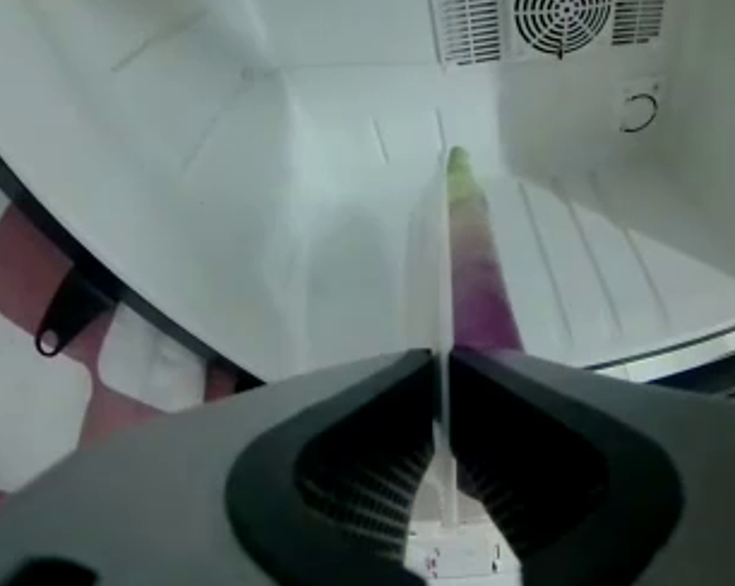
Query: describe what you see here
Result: A wrist view of a dark gripper pointing into a white, mostly empty moulded compartment with vents on its far wall and a long purple and green object just beyond the fingers.
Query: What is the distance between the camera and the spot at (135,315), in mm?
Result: About 214 mm from the camera.
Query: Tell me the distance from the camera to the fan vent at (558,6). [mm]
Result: Approximately 189 mm.
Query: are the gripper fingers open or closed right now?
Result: They look closed or nearly closed, with the tips almost meeting in the middle.
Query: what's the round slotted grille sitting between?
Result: two rectangular slotted vents
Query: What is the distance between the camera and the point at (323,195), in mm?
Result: I'd estimate 347 mm.
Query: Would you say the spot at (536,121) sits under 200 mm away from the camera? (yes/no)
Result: no
